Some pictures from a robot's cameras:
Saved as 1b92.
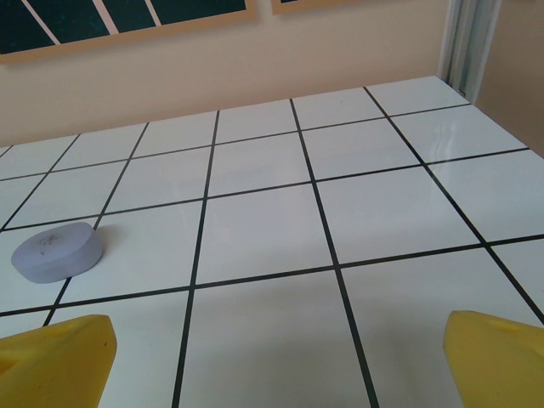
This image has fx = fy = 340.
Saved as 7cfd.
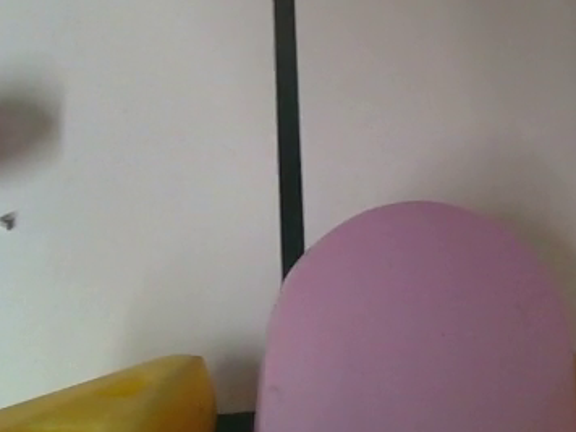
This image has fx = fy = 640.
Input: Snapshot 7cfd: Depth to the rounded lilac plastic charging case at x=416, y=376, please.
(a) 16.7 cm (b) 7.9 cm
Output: b
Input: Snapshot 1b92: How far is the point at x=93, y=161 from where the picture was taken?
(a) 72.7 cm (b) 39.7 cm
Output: b
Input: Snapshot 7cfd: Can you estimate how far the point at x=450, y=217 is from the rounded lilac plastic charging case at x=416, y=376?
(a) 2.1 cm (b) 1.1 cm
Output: a
